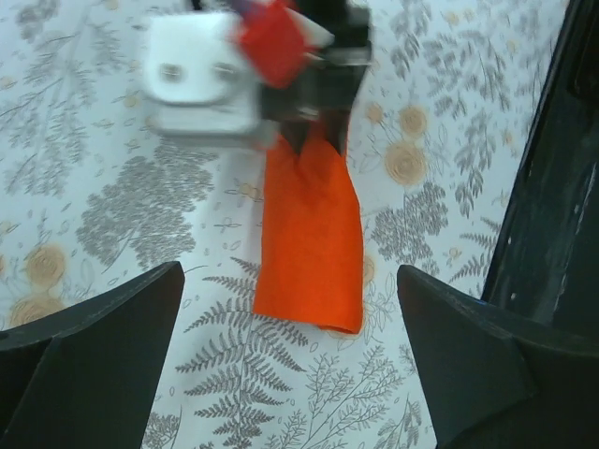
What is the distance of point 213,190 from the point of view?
305 mm

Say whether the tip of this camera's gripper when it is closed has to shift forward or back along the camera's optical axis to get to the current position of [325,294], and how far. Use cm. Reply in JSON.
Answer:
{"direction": "forward", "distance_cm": 10.5}

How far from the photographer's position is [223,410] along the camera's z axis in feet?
0.938

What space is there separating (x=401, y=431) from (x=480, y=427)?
0.257m

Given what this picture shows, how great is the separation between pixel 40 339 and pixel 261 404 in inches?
9.82

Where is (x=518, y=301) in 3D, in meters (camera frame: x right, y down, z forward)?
(0.209, 0.068, 0.335)

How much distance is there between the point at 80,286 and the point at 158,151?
0.123 meters

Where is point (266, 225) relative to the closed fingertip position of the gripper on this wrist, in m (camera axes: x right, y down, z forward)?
(-0.018, -0.019, 0.126)

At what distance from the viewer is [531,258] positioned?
342 mm

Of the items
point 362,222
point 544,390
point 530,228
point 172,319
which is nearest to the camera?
point 544,390

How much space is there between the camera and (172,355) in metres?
0.285

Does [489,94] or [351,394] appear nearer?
[351,394]

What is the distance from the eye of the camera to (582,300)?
0.344 metres

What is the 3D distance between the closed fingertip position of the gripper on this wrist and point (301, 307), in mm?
112

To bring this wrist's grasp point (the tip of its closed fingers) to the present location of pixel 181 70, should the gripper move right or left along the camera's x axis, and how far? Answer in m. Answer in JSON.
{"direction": "left", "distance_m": 0.036}

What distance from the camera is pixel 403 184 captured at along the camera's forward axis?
0.331 metres

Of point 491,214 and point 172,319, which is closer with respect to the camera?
point 172,319

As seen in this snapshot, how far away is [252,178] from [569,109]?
0.330m

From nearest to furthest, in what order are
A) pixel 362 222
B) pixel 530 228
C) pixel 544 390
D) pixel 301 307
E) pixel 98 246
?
pixel 544 390, pixel 301 307, pixel 98 246, pixel 362 222, pixel 530 228

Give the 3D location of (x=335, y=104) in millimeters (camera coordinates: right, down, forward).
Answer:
(21, -59, 174)

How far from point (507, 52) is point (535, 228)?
7.02 inches

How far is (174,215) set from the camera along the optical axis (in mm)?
298

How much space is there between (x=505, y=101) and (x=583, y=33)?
12.6 centimetres

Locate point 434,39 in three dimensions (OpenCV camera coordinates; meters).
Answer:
(0.139, -0.183, 0.353)

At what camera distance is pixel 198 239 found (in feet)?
0.979

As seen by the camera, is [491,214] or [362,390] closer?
[362,390]

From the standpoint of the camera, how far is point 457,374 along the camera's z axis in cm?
9.6
